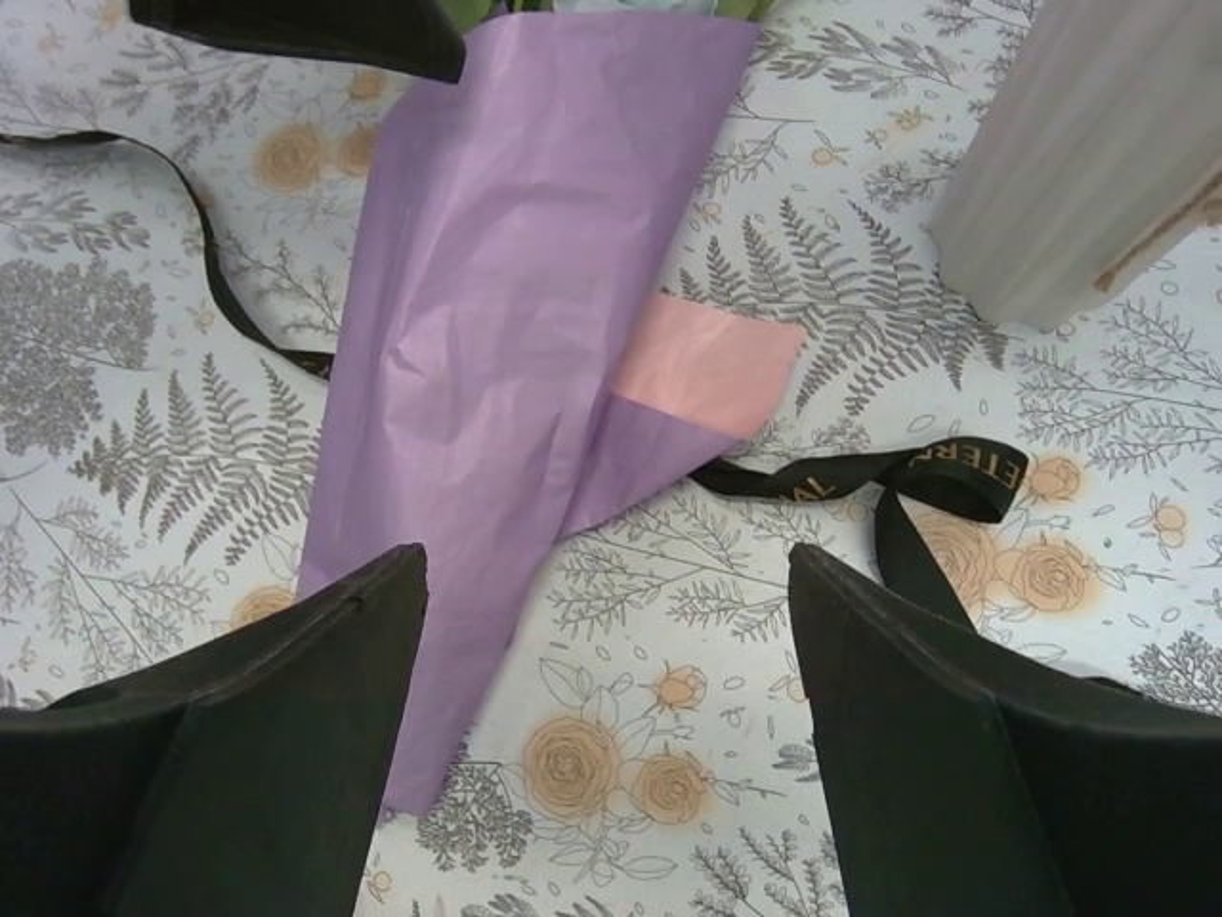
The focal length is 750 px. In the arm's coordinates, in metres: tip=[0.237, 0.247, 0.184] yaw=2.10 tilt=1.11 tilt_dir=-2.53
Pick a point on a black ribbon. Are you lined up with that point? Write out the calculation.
Black ribbon: pixel (965, 476)
Where the gripper would land if lowered straight down: (674, 606)
Error right in the image ≈ 0.110 m
Error up in the image ≈ 0.044 m
Image right, in the arm's axes = (cos(yaw), sin(yaw)) = (cos(2.10), sin(2.10)) = (-0.505, 0.863)
Image up, in the arm's axes = (-sin(yaw), cos(yaw)) = (-0.863, -0.505)
Move = error right × image right + error up × image up = 0.110 × (-0.505, 0.863) + 0.044 × (-0.863, -0.505) = (-0.094, 0.073) m
Goal = tip + move = (0.237, 0.247) + (-0.094, 0.073) = (0.143, 0.320) m
Length of the move = √((-0.094)² + 0.073²) = 0.119 m
Lined up (within 0.02 m)? 0.119 ≥ 0.02, so no
